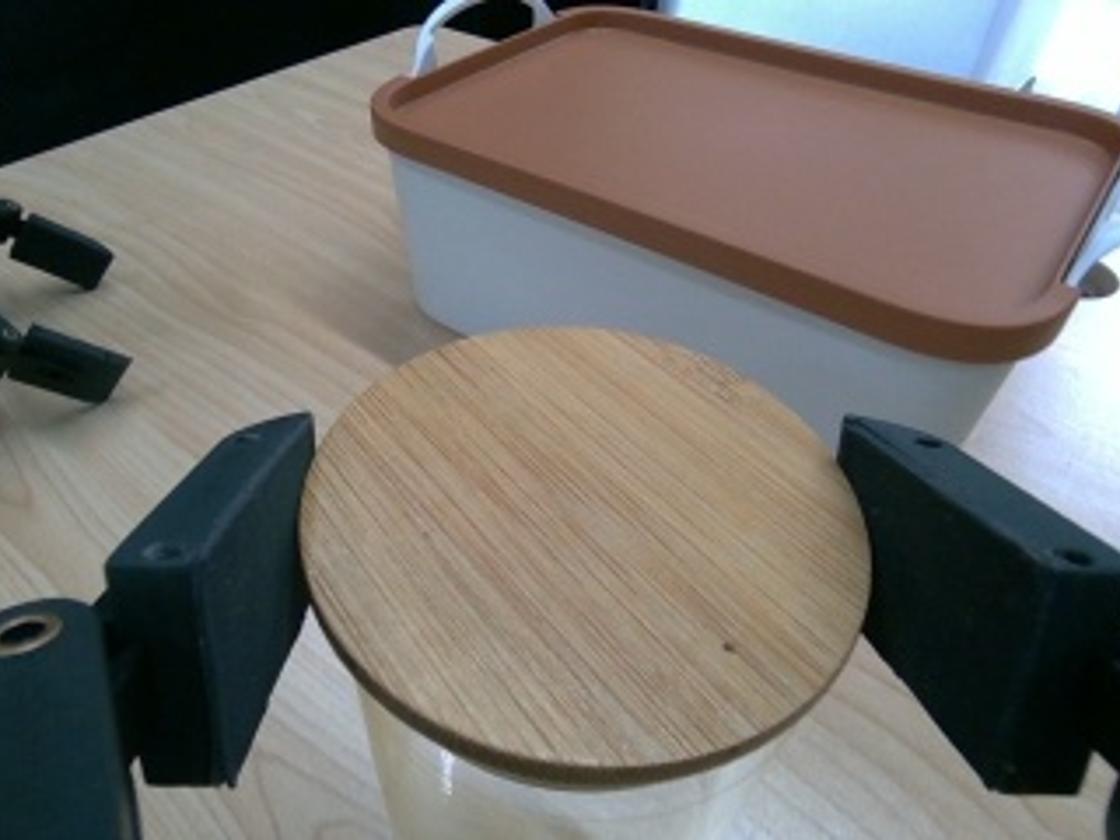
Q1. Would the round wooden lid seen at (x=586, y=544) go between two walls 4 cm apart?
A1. no

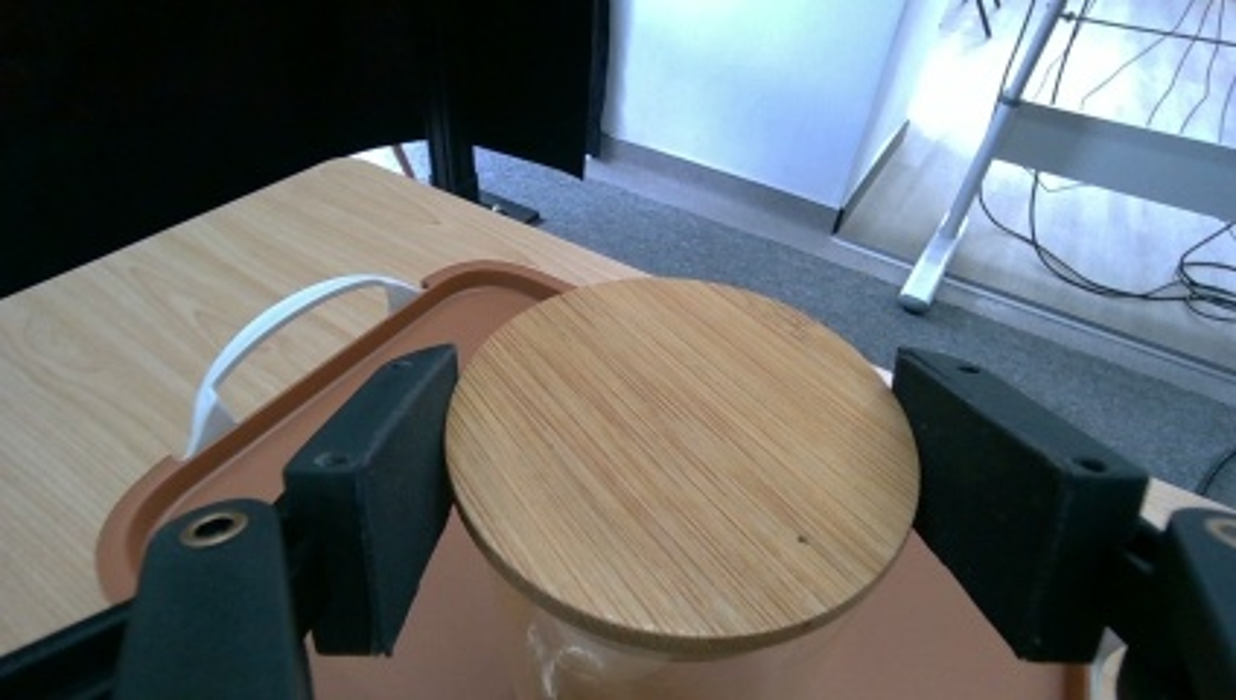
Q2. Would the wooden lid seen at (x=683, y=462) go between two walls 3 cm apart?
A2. no

